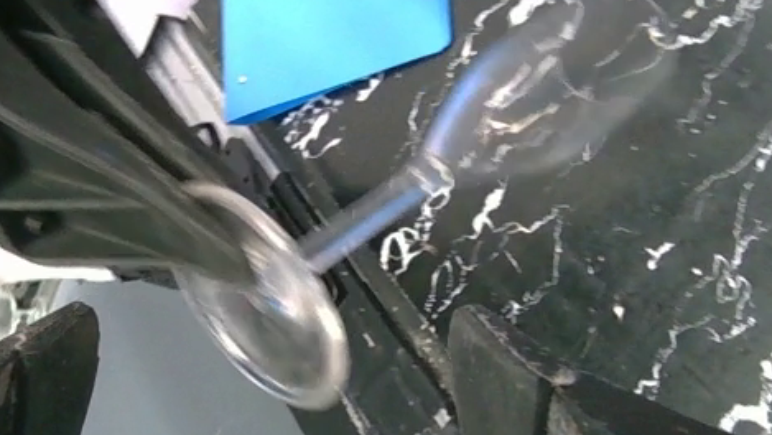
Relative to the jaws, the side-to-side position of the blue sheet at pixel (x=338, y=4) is 0.04 m right.
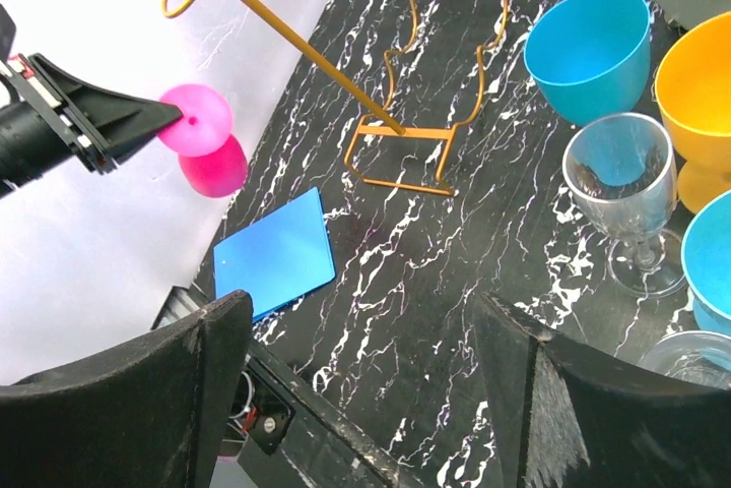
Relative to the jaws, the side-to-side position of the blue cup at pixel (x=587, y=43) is 0.18 m right.
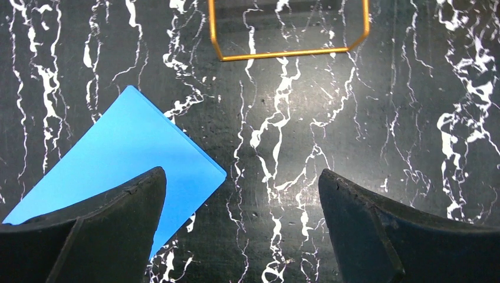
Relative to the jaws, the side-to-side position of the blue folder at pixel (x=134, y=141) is 0.13 m left.
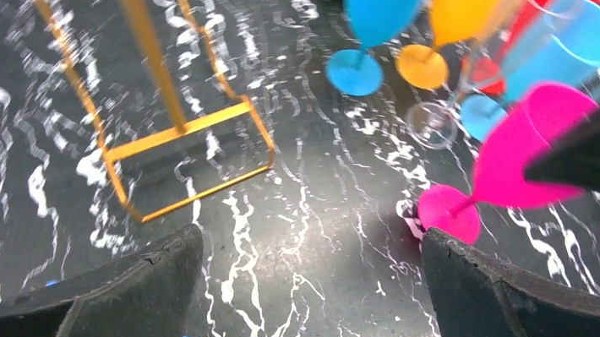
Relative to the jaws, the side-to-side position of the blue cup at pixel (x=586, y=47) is 0.29 m right.
